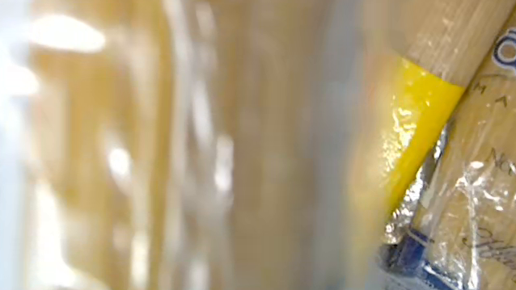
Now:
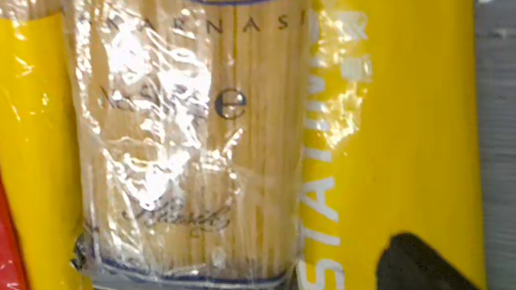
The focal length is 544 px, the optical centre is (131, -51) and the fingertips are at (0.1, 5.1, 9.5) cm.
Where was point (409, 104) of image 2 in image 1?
out of view
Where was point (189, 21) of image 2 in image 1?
out of view
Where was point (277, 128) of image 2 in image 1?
out of view
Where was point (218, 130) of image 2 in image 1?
out of view
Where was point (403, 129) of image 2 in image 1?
out of view
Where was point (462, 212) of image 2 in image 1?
out of view
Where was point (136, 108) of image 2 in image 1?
[514, 173]
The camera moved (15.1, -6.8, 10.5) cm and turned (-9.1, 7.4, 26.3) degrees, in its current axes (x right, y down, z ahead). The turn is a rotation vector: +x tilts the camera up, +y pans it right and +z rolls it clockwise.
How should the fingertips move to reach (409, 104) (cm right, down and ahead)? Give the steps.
Match in image 1: out of view, so can't triangulate
Depth by eye ~ 16.7 cm
Right of the camera ~ 8.6 cm
Down from the camera ~ 4.5 cm
From the fingertips = (right, down, depth) - fingertips = (8.6, 4.5, 16.7) - (0.1, 5.1, 9.5) = (8.5, -0.6, 7.2) cm
Between the fingers? no
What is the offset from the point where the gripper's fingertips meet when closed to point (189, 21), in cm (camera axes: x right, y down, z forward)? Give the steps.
Match in image 1: out of view, so can't triangulate
Depth by eye ~ 15.3 cm
Right of the camera = (x - centre x) * depth / focal length = (189 - 131) * 15.3 / 544 = 1.6 cm
Down from the camera = (y - centre y) * depth / focal length = (21 - (-51)) * 15.3 / 544 = 2.0 cm
From the fingertips = (right, down, depth) - fingertips = (1.6, 2.0, 15.3) - (0.1, 5.1, 9.5) = (1.5, -3.1, 5.8) cm
Between the fingers? no
